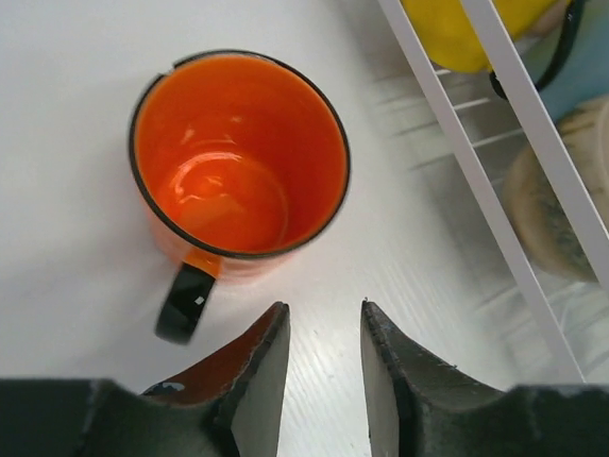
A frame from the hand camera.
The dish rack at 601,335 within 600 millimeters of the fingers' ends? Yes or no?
Yes
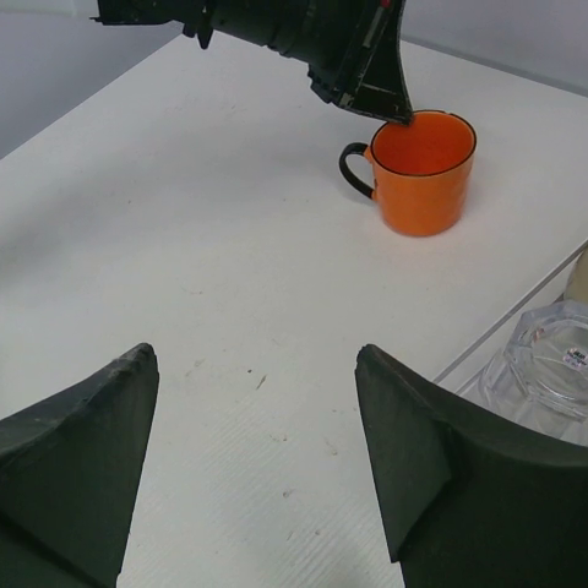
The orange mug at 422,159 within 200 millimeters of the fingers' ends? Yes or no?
No
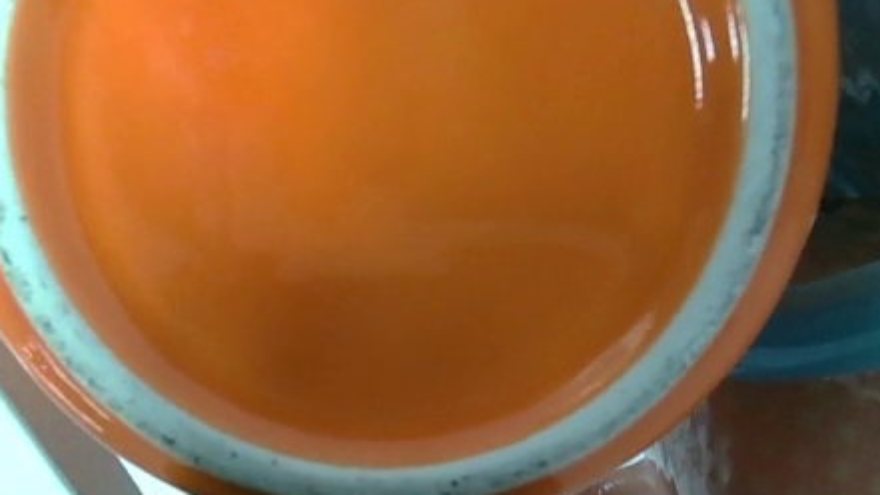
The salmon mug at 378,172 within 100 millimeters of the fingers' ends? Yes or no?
Yes
